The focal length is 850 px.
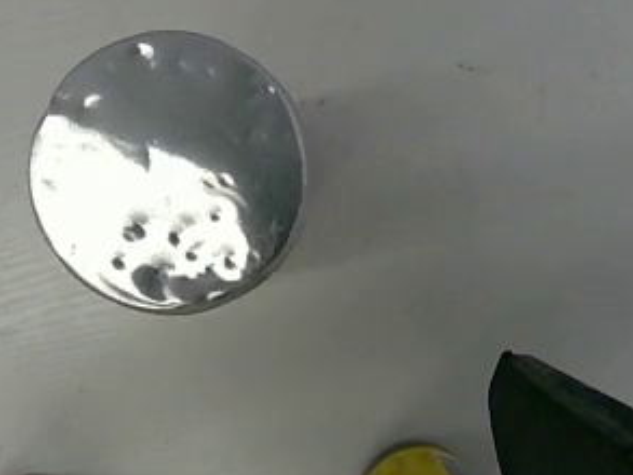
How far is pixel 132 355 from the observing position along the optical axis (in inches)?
12.24

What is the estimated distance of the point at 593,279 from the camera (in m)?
0.322

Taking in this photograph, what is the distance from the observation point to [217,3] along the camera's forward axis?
0.313 metres

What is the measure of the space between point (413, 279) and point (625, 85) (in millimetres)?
105

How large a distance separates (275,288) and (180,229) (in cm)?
15.0

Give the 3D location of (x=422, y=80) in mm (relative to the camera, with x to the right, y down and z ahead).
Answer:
(38, -57, 318)

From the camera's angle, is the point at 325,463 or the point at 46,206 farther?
the point at 325,463

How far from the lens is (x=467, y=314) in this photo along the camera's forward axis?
1.047ft

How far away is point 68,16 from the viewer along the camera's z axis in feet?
1.017

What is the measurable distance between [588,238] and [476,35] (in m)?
0.085

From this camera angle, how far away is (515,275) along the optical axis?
12.61 inches

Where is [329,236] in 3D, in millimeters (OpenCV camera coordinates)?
(4, 0, 316)

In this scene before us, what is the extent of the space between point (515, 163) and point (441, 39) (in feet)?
0.172

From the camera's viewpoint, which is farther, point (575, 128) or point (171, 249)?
point (575, 128)

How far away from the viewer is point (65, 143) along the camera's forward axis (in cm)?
16.4

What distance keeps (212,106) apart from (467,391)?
0.622 feet

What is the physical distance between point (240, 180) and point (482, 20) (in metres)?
0.184

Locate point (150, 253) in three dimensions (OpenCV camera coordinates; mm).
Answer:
(-33, 3, 166)

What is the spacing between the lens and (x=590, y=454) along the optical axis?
108mm

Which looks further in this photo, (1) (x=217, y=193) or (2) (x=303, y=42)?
(2) (x=303, y=42)

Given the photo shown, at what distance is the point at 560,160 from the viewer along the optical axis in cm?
32.2
